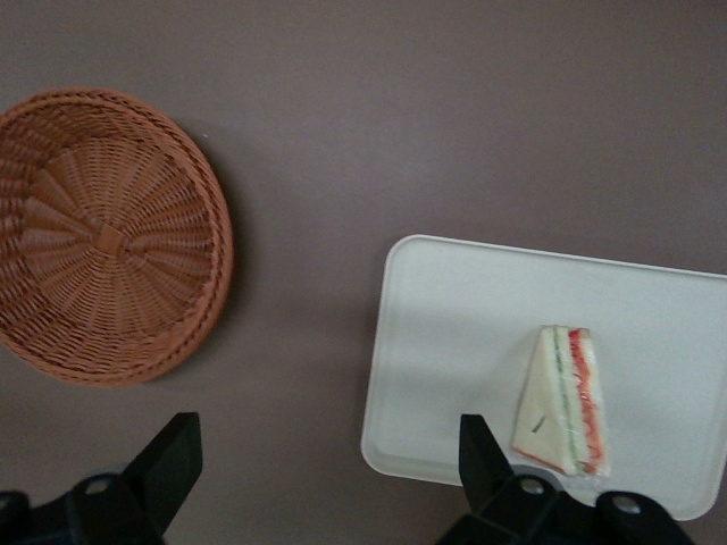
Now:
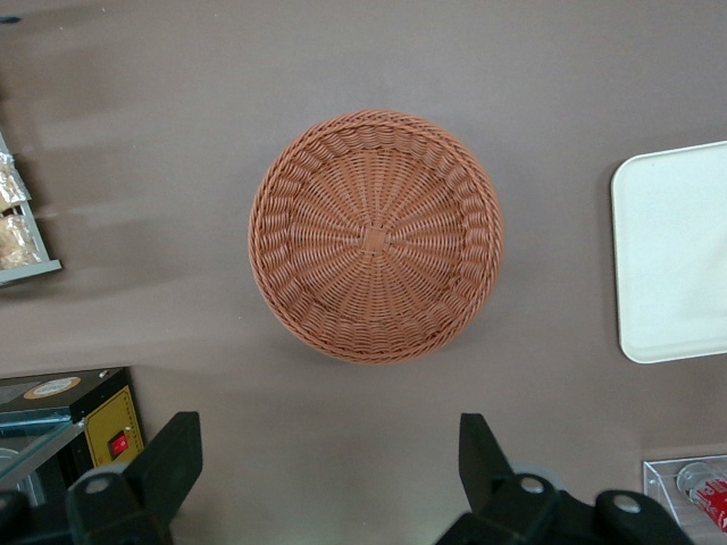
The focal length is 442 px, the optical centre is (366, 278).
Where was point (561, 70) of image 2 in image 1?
[361, 115]
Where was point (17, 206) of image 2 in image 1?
out of view
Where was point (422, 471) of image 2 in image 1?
hidden
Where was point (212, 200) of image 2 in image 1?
out of view
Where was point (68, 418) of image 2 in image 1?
out of view
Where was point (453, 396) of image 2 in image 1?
hidden
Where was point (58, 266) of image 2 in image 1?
out of view
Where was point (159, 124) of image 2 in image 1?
out of view
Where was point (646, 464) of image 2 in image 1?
out of view
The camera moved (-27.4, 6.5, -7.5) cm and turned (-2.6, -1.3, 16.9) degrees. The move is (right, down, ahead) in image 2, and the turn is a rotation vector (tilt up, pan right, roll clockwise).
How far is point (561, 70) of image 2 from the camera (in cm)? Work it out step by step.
In image 1: (361, 115)
Lens distortion: small
Without the rotation = (361, 115) rotated by (2.6, 1.3, -16.9) degrees = (320, 100)
Shift in x = 320 - 561 = -241 px
Pixels from centre = 320 - 366 = -46 px
Depth = (focal length * move right - pixels from centre * move ahead) / shift = (442 * (-27.4) - (-46) * (-7.5)) / (-241) = (-12110.8 - 345) / (-241) = -12455.8 / (-241) = 51.7 cm
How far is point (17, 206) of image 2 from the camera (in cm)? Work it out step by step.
In image 1: out of view, so can't triangulate
Estimated depth: about 53.8 cm
